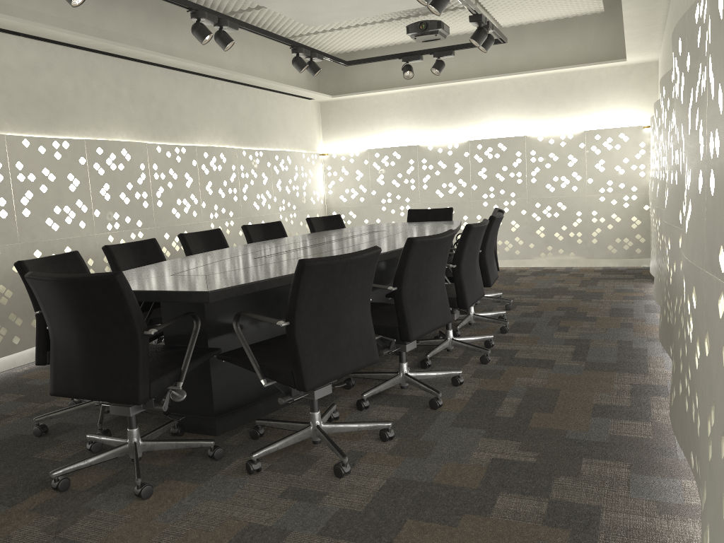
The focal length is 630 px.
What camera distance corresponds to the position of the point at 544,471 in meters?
2.09

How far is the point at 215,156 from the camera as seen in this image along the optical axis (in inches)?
219

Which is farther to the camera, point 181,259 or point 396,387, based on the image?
point 181,259

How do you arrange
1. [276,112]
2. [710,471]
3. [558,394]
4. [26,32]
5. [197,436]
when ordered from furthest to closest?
[276,112]
[26,32]
[558,394]
[197,436]
[710,471]

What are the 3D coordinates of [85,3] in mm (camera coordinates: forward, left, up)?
(4359, 1919, 1860)

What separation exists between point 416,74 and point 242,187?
249cm

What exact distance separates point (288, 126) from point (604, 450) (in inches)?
214

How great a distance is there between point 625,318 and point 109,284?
3410 mm

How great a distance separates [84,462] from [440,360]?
75.1 inches

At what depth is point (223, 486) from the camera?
212cm

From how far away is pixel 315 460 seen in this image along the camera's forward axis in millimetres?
2276

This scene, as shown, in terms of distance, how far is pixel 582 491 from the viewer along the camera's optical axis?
1.94 meters

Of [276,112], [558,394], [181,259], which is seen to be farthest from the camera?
[276,112]

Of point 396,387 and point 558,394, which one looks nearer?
point 558,394

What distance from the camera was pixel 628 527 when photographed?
1.73m

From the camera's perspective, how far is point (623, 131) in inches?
243

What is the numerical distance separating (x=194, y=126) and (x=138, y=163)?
864 mm

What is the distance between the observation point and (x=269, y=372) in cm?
217

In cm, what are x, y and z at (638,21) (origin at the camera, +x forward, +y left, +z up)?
(444, -196, 177)

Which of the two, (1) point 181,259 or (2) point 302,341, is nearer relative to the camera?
(2) point 302,341

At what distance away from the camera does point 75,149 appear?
4.21 metres

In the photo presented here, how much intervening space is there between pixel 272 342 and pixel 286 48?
205 inches

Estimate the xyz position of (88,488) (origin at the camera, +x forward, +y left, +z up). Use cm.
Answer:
(216, 94, -75)
